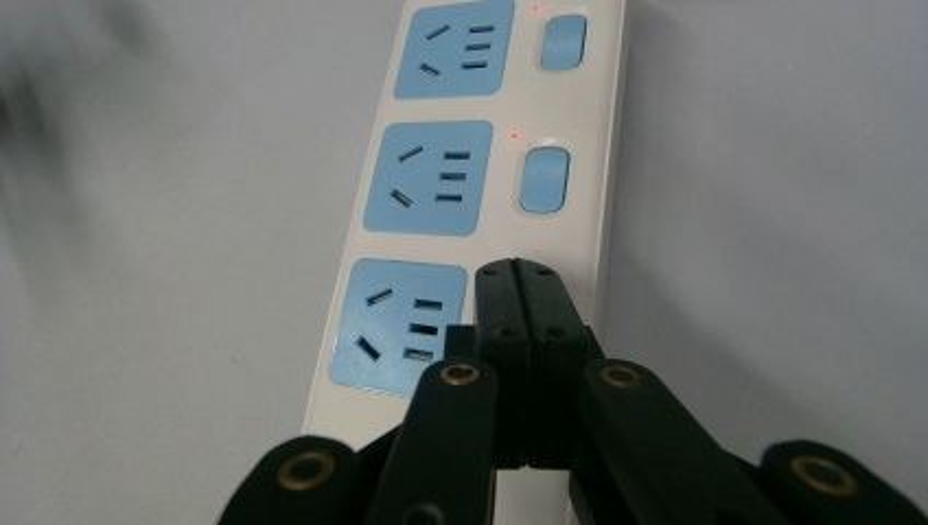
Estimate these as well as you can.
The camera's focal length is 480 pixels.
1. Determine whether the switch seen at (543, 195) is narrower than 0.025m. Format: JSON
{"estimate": true}
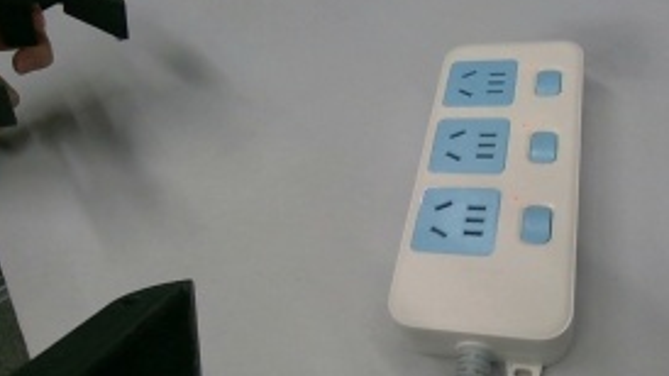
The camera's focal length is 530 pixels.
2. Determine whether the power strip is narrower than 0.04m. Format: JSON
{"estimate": false}
